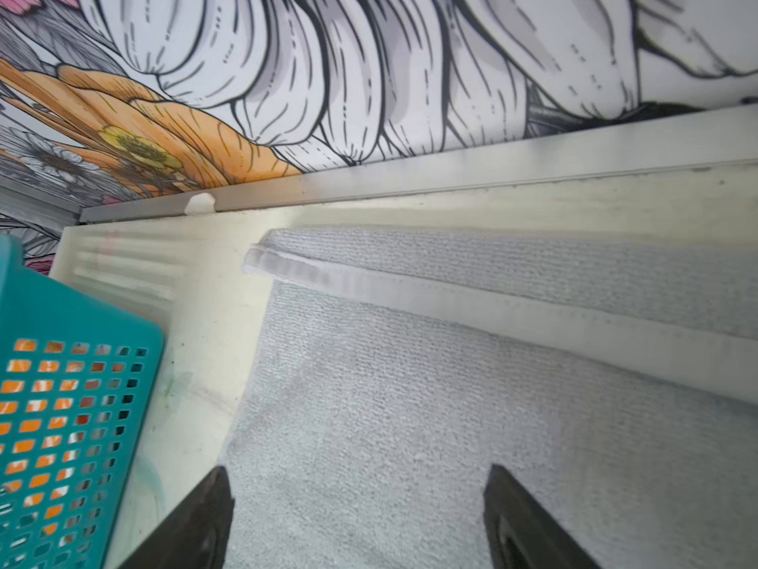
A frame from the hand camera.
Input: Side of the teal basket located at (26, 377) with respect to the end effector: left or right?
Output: Left.
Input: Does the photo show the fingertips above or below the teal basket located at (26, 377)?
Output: Below.
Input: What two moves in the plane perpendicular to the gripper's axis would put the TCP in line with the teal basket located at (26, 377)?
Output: Left by 7.1 inches / down by 1.4 inches.
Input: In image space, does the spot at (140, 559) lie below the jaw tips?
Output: Yes.
